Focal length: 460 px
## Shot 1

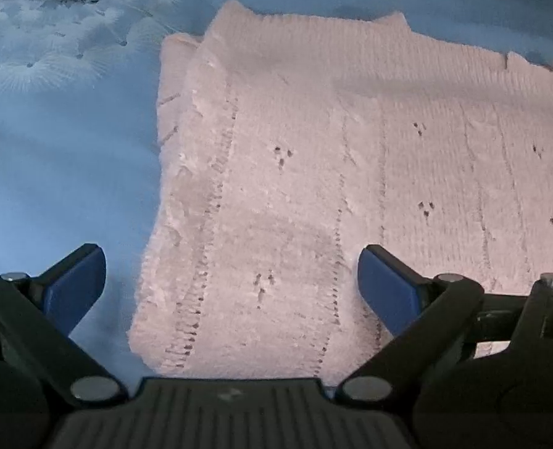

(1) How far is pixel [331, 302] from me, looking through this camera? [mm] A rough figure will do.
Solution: 166 millimetres
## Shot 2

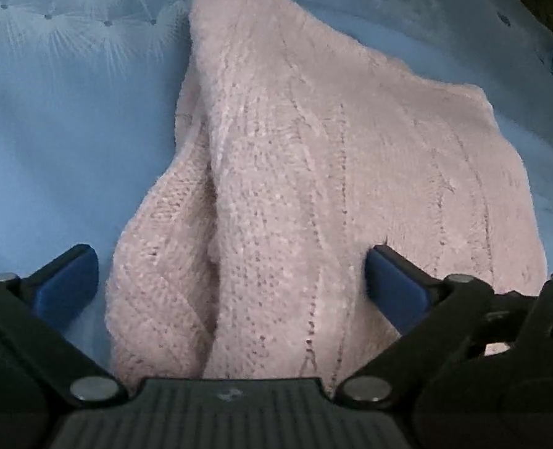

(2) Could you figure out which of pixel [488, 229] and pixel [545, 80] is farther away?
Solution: pixel [545, 80]
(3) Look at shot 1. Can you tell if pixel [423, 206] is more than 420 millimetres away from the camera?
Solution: no
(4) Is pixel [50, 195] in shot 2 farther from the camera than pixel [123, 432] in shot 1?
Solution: yes
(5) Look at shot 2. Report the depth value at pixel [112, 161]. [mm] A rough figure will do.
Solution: 178 millimetres
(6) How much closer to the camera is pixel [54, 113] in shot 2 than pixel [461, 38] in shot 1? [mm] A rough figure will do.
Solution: 154 millimetres
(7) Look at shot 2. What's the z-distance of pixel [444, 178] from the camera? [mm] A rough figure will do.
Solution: 186 millimetres
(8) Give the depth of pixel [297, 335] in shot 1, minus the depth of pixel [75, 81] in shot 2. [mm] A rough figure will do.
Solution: -26 millimetres
